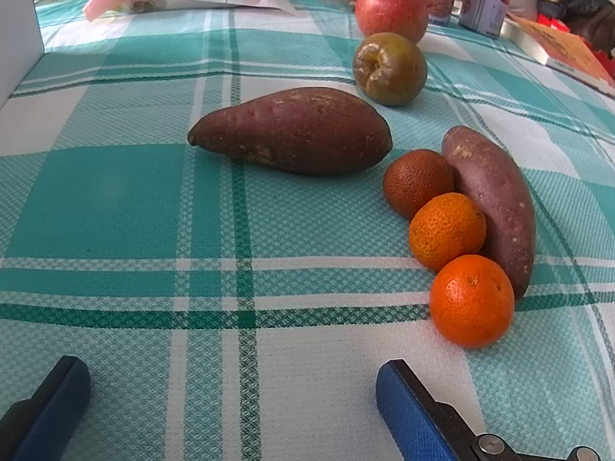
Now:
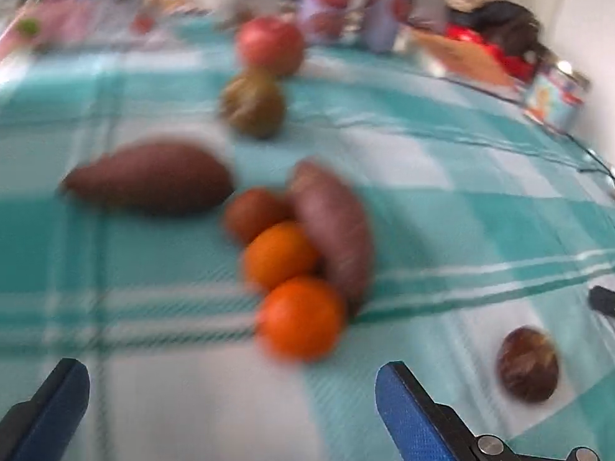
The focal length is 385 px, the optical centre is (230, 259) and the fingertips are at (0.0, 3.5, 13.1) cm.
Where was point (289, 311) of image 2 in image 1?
[466, 289]
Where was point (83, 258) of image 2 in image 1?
[218, 218]
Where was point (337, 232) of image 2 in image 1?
[505, 206]
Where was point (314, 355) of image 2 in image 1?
[485, 341]
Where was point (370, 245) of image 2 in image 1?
[533, 225]
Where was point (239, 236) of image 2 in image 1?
[403, 202]
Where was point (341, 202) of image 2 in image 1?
[507, 175]
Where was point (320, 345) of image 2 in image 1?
[496, 329]
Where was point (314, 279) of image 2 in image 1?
[484, 256]
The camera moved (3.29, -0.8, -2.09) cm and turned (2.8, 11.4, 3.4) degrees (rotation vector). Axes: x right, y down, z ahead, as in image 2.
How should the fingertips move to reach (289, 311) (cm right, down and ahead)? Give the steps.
In image 1: (466, 289)
Lens distortion: too large to triangulate
Estimated depth ≈ 13.9 cm
Right of the camera = (x - centre x) × depth / focal length = (289 - 230) × 13.9 / 385 = 2.1 cm
Down from the camera = (y - centre y) × depth / focal length = (311 - 259) × 13.9 / 385 = 1.9 cm
Offset = (right, down, depth) - fingertips = (2.1, 1.9, 13.9) - (0.0, 3.5, 13.1) = (2.1, -1.6, 0.8) cm
If I closed now, would that point be between the fingertips? maybe
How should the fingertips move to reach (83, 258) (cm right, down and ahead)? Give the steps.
In image 1: (218, 218)
Lens distortion: too large to triangulate
Estimated depth ≈ 17.0 cm
Right of the camera ≈ -6.8 cm
Down from the camera ≈ 0.0 cm
Offset = (right, down, depth) - fingertips = (-6.8, 0.0, 17.0) - (0.0, 3.5, 13.1) = (-6.8, -3.5, 3.9) cm
If I closed now, would that point be between the fingertips? no
